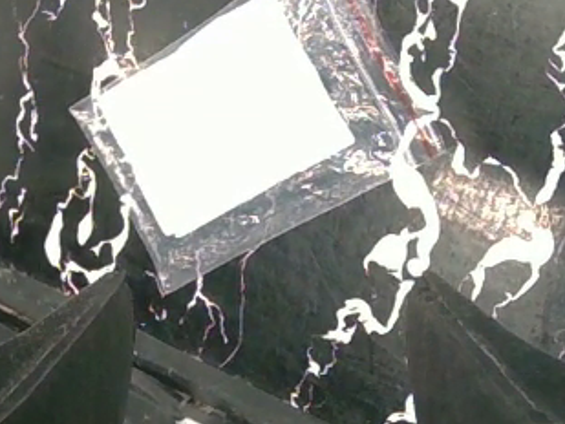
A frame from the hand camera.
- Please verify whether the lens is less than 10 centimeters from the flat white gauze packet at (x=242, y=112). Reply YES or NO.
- NO
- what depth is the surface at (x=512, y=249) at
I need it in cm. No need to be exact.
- 28 centimeters
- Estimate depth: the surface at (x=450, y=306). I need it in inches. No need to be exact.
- 5 inches
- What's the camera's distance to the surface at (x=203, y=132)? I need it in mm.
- 317 millimeters
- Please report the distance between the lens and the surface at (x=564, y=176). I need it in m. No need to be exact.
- 0.27 meters
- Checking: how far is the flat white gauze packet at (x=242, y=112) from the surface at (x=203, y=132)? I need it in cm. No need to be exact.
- 2 centimeters
